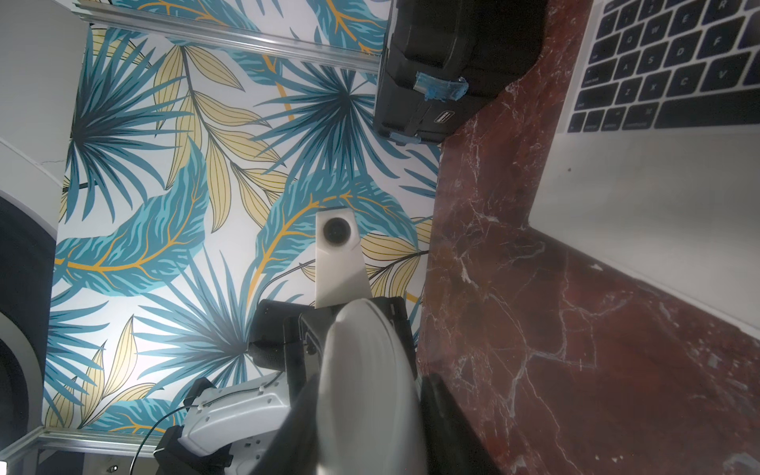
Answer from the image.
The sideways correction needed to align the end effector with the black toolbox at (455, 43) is 9.2 cm to the right.
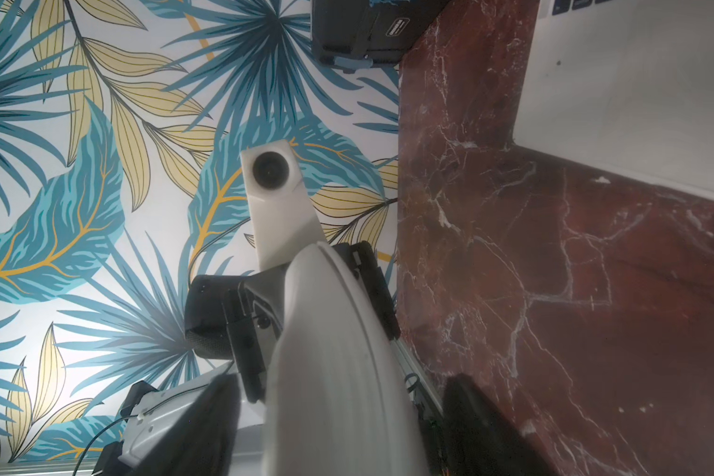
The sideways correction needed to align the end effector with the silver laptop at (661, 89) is 17.3 cm to the right.
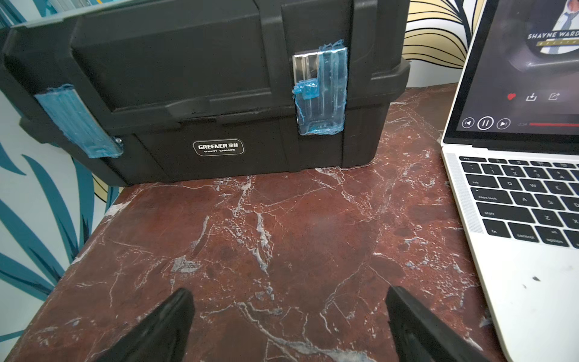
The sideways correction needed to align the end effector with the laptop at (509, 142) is 26.1 cm to the right.
